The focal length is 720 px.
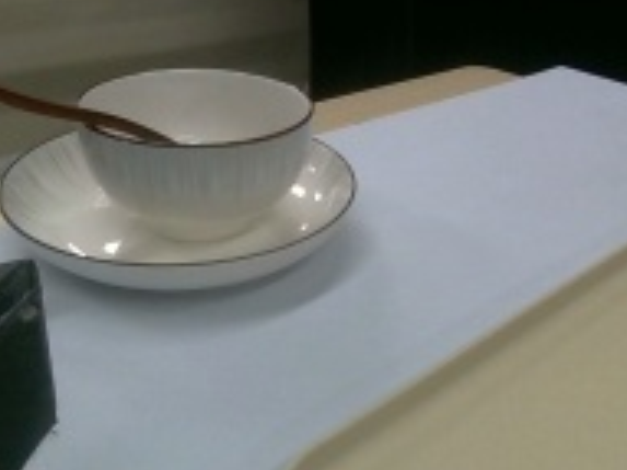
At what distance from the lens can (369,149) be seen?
501 mm

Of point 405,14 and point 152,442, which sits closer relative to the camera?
point 152,442

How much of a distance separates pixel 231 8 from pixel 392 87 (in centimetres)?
125.1

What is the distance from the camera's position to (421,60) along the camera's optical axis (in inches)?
67.74

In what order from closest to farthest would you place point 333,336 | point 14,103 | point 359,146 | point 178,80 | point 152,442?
point 152,442 < point 14,103 < point 333,336 < point 178,80 < point 359,146

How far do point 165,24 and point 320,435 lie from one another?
1.605 m

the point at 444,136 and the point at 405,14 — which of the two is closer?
the point at 444,136

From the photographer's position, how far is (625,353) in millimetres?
303

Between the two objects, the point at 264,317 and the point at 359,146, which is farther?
the point at 359,146

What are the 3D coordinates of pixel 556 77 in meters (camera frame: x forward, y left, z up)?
(0.693, -0.238, 0.155)

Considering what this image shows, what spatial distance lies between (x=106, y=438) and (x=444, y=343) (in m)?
0.145

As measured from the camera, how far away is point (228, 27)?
6.102ft

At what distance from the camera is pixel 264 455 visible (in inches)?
9.85

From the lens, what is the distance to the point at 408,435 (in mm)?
253

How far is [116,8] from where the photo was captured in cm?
160.8

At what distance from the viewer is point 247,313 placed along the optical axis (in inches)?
12.75

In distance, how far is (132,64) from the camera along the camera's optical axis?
1.690 m

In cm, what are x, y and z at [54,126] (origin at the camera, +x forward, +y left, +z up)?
(160.1, 57.9, 24.3)

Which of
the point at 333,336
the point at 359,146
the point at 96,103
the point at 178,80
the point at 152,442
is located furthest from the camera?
the point at 359,146

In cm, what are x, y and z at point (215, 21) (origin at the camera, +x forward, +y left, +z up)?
(182.1, 25.0, 54.4)

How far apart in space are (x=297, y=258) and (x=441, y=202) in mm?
138

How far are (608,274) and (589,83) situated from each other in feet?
1.248

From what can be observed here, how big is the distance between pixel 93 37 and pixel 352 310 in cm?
143.9
